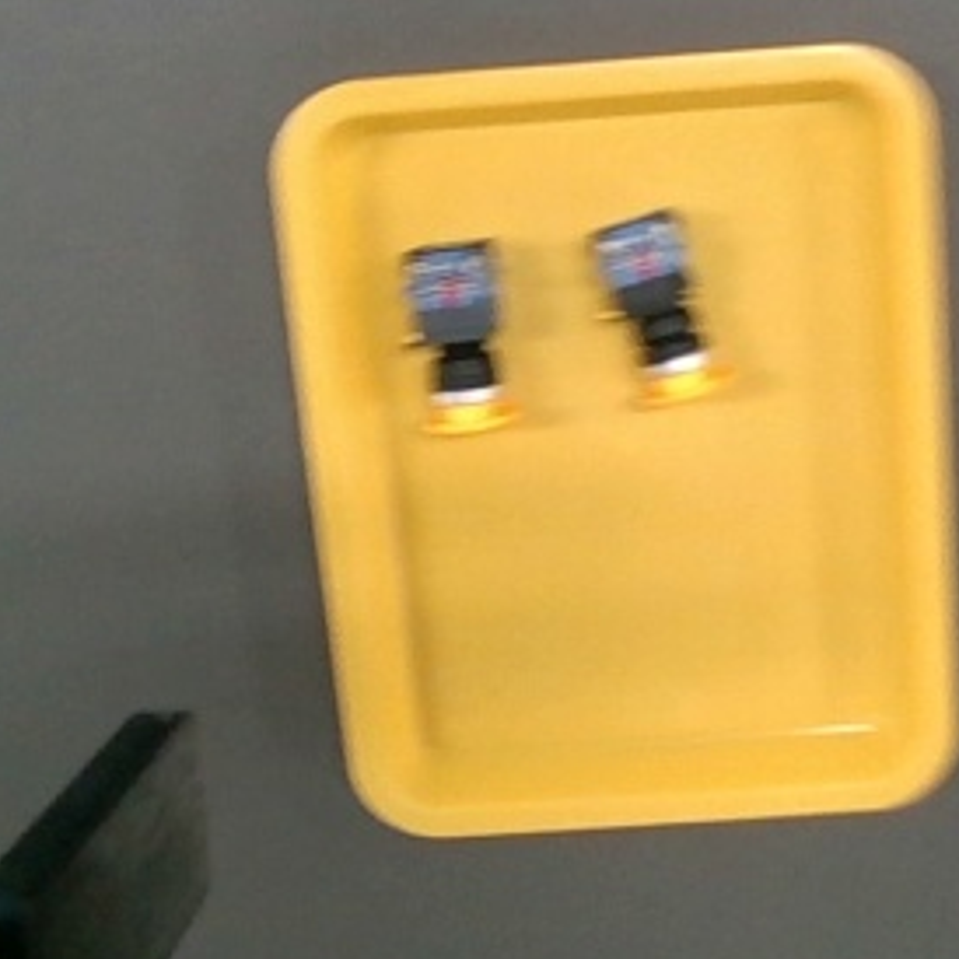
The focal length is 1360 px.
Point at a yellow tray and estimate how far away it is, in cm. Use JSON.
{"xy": [610, 610], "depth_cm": 61.3}
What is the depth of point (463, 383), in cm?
56.6
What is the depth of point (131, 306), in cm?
59.4
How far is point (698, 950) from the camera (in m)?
0.64
